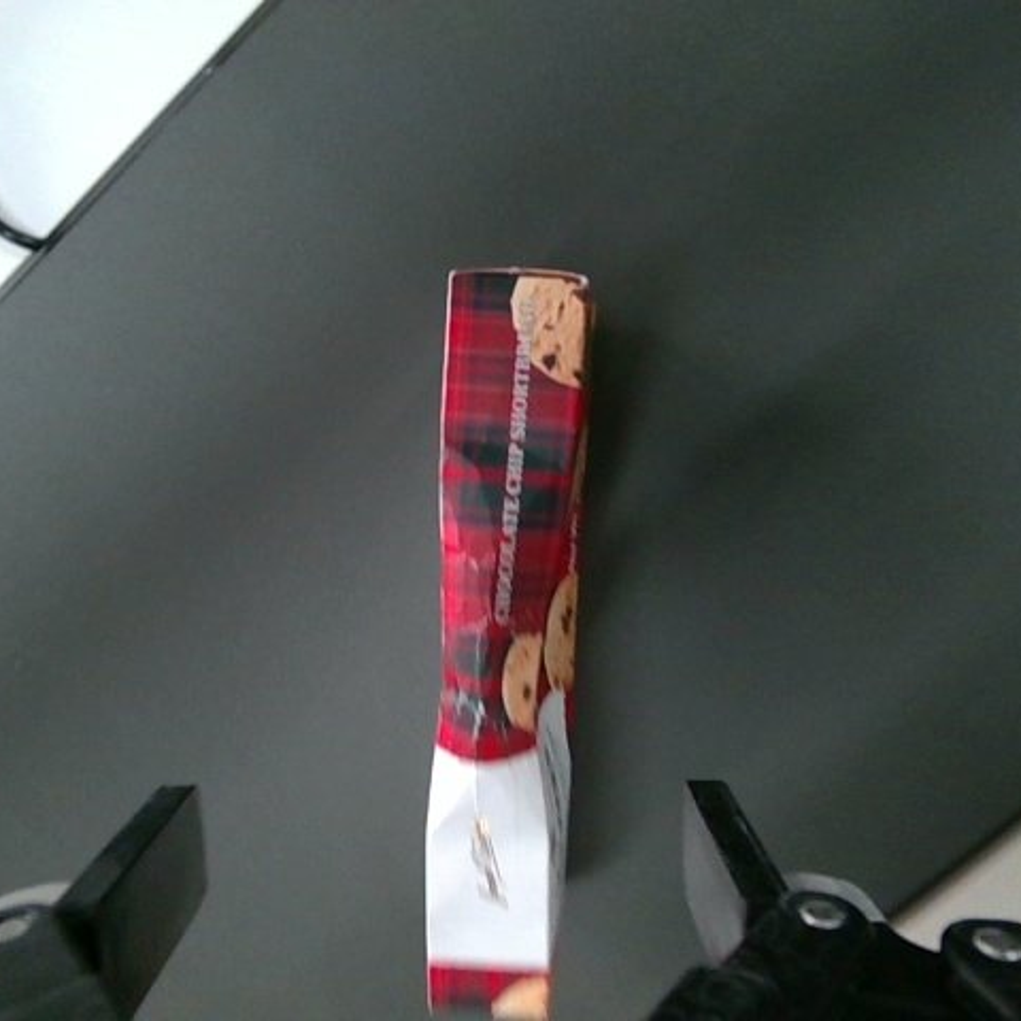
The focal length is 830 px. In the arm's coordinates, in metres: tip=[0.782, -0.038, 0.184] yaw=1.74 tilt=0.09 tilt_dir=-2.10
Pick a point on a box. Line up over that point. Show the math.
Box: pixel (509, 639)
Where the gripper would land: (473, 672)
Offset right in the image ≈ 0.011 m
Offset up in the image ≈ 0.009 m
Image right, in the arm's axes = (cos(yaw), sin(yaw)) = (cos(1.74), sin(1.74)) = (-0.168, 0.986)
Image up, in the arm's axes = (-sin(yaw), cos(yaw)) = (-0.986, -0.168)
Move = offset right × image right + offset up × image up = 0.011 × (-0.168, 0.986) + 0.009 × (-0.986, -0.168) = (-0.011, 0.009) m
Goal = tip + move = (0.782, -0.038) + (-0.011, 0.009) = (0.771, -0.029) m
Distance to move = √((-0.011)² + 0.009²) = 0.014 m
Lined up before moving (within 0.02 m)? 0.014 < 0.02, so yes
